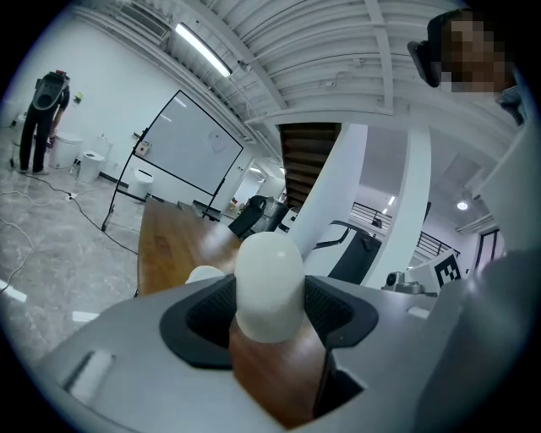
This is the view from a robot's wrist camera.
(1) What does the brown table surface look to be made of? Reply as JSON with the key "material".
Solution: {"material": "wood"}
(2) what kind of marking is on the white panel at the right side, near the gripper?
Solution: A black and white square fiducial-style marker
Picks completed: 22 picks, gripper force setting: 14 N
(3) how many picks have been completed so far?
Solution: 22 picks
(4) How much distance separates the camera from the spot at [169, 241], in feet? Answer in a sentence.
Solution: It's 1.2 feet away.
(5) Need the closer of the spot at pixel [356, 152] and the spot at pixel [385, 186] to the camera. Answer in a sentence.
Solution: That's the spot at pixel [356, 152].
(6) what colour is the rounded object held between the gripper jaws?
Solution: White
